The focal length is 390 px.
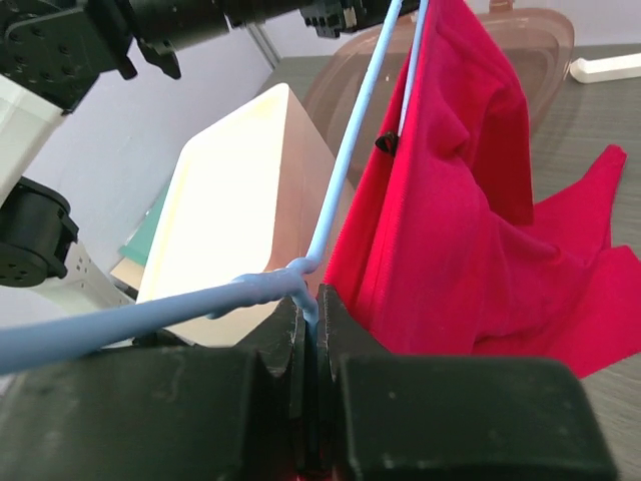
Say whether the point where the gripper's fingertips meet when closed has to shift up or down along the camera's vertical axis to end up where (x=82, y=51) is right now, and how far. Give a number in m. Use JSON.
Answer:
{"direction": "up", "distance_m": 0.128}

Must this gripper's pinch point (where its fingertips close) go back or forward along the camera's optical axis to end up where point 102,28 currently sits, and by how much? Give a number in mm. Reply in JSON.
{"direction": "forward", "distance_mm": 70}

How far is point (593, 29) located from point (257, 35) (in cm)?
75.7

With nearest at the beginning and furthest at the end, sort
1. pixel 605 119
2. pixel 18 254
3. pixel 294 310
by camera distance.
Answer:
pixel 294 310, pixel 18 254, pixel 605 119

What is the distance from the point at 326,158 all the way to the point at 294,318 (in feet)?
1.444

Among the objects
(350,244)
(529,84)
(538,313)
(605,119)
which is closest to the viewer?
(350,244)

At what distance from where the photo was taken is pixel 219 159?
0.521m

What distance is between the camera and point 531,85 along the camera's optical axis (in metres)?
0.626

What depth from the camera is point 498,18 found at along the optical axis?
2.071 feet

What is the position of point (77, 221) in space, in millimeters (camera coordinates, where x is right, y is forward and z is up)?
(-515, 820, 38)

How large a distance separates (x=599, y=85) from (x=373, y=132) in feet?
1.200

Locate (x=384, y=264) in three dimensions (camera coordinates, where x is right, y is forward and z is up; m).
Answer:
(0.024, 0.154, -0.009)

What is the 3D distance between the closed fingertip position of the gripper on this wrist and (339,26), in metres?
0.175

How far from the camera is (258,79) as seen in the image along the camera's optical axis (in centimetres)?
108.9

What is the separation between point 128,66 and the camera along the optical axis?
0.789 ft

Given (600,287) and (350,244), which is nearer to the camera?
(350,244)

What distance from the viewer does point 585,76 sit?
24.00 inches

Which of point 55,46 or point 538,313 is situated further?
point 538,313

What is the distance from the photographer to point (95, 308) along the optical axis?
47.8 cm

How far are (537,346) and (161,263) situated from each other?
442 millimetres

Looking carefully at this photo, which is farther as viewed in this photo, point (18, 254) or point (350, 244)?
point (18, 254)

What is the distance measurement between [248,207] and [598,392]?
0.431 m

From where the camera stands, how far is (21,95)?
245 millimetres

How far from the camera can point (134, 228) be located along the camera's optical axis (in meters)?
0.920

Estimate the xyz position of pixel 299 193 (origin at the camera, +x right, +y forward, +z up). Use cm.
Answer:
(-2.4, 42.1, 4.9)

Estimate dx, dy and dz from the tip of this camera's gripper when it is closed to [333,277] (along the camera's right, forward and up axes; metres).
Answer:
(0.007, 0.002, 0.004)
